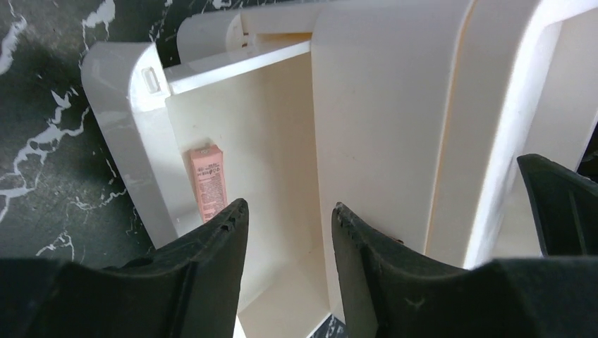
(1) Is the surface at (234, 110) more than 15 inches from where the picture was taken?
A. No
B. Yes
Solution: A. No
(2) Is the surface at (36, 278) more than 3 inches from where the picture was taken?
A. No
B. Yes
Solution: A. No
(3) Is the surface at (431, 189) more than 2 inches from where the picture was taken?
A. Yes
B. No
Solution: A. Yes
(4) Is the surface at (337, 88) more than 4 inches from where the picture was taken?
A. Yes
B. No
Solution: A. Yes
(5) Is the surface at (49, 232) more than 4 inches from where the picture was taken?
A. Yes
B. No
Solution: A. Yes
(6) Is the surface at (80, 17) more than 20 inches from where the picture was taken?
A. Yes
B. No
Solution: B. No
